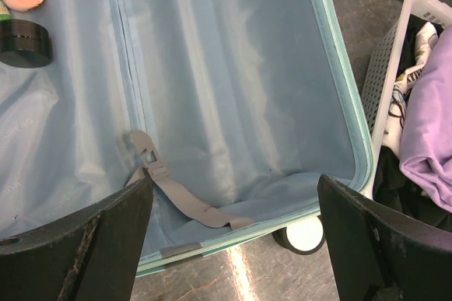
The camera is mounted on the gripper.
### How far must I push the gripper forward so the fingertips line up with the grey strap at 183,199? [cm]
8.9 cm

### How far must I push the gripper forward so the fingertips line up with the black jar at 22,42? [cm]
18.4 cm

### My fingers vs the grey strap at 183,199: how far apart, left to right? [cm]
5.8 cm to the left

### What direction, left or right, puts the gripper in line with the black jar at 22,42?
left

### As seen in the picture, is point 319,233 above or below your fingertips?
below

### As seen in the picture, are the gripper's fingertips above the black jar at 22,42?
no

